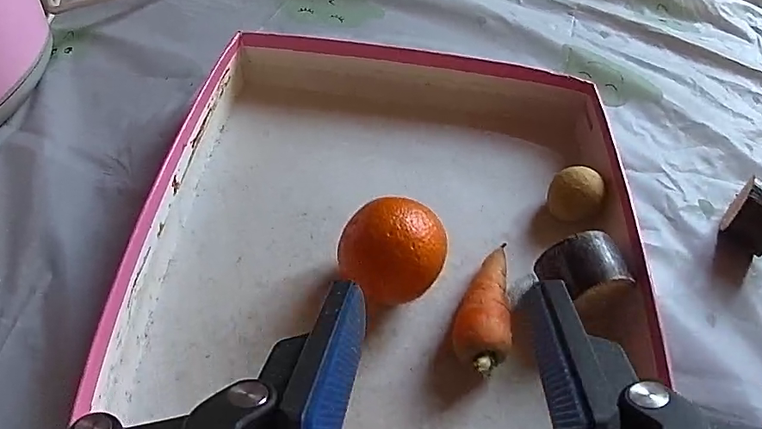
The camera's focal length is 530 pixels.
**Question:** Straight-line distance, the carrot near (480, 334) to the small tan fruit near (575, 198)?
**Answer:** 79 millimeters

**Question:** Find the distance between the carrot and the camera.
**Answer:** 172 millimeters

**Question:** I'm about to grab the carrot. How wide is it?
**Answer:** 19 millimeters

**Question:** What's the distance to the small tan fruit near (575, 198) from the camera position?
**Answer:** 223 millimeters

